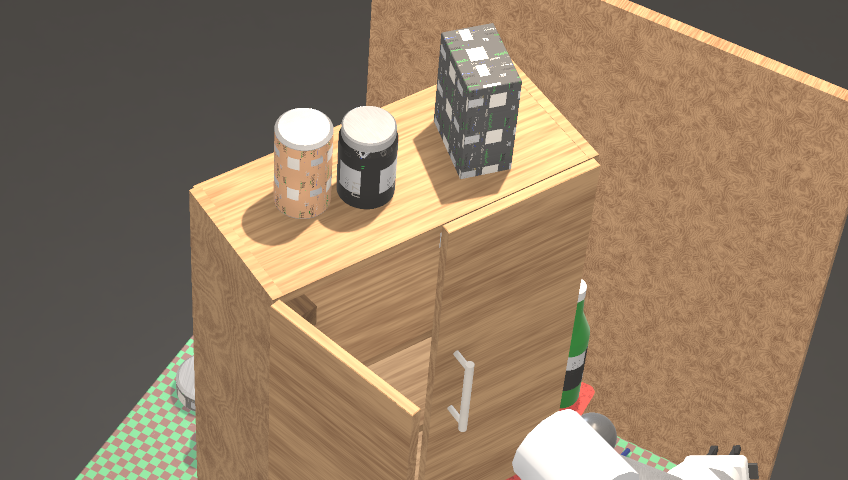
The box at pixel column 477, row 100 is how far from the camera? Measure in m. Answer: 2.60 metres
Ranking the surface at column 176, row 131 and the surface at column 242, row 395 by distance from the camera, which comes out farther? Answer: The surface at column 176, row 131
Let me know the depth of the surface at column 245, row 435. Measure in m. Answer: 2.83 metres
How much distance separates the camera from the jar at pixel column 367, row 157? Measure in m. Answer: 2.58 metres
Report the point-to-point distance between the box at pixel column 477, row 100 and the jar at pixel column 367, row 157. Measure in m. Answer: 0.14 metres
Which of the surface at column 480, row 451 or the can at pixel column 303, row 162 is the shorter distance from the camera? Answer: The can at pixel column 303, row 162
